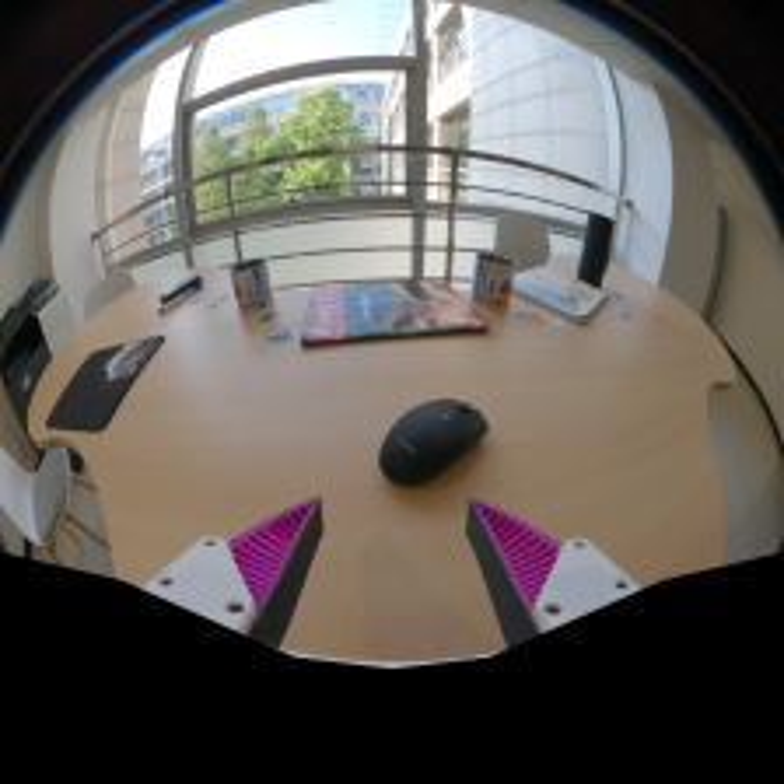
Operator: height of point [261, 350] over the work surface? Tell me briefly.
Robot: Point [261, 350] is 0mm above the work surface.
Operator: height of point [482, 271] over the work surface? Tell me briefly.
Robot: Relative to the work surface, the height of point [482, 271] is 63mm.
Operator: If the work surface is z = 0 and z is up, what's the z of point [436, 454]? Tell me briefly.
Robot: Point [436, 454] is 30mm above the work surface.
